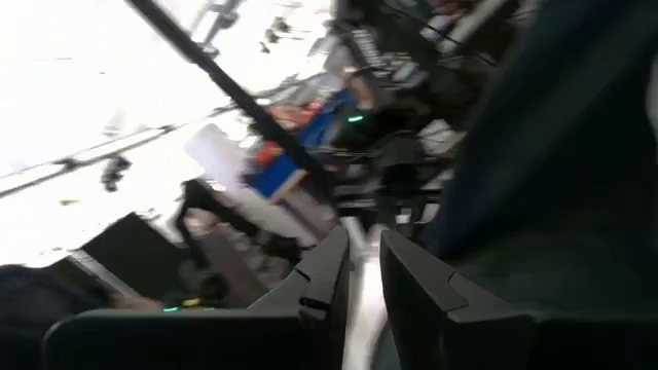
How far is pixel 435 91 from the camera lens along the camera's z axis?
2.237ft

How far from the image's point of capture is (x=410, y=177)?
17.83 inches

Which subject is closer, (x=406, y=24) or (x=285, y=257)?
(x=406, y=24)

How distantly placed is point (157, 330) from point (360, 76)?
1.818 feet

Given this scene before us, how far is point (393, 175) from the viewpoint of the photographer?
1.488ft

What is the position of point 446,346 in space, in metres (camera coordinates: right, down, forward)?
(0.020, 0.028, 0.057)

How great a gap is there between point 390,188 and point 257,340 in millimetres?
422

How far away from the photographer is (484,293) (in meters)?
0.065

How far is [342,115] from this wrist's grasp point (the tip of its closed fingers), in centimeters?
40.9

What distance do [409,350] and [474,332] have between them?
1.25 inches

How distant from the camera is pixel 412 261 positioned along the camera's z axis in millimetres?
80

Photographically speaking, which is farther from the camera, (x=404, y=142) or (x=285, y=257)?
(x=285, y=257)

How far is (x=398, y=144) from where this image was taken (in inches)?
17.37

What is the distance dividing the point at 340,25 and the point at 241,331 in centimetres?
59.0

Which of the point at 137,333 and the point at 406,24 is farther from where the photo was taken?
the point at 406,24

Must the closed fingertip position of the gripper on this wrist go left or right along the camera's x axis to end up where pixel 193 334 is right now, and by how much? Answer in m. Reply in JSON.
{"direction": "left", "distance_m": 0.025}

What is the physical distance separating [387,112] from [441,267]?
0.457m

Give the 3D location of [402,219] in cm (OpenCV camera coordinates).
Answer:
(9.3, 4.3, 44.0)

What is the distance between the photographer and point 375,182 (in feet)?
1.470

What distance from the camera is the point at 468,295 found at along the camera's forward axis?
0.063 metres

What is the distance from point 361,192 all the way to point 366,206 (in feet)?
0.065

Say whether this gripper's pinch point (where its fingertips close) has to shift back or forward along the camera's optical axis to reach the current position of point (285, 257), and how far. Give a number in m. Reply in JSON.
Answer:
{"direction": "forward", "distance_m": 0.879}

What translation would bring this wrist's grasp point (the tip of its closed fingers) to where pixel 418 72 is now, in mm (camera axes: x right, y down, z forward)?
(161, -247, 550)

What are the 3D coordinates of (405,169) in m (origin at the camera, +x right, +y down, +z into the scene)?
(0.100, -0.025, 0.454)

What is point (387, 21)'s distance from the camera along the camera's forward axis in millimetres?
602

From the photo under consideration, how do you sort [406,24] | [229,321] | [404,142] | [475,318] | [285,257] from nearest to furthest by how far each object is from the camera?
[229,321] < [475,318] < [404,142] < [406,24] < [285,257]

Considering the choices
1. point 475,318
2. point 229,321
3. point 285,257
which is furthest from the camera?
point 285,257
